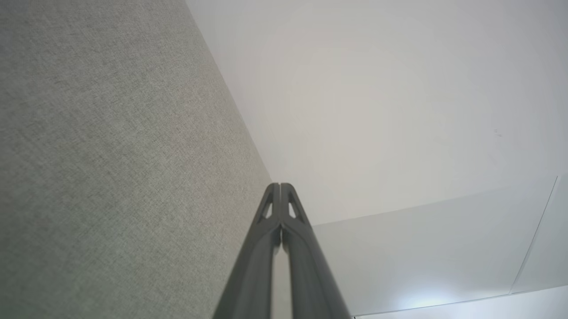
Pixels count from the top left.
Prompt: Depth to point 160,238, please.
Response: approximately 173 mm

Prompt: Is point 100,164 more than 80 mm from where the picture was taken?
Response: yes

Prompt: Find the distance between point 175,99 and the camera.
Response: approximately 234 mm

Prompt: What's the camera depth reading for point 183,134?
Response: approximately 230 mm

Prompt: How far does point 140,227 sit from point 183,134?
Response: approximately 102 mm

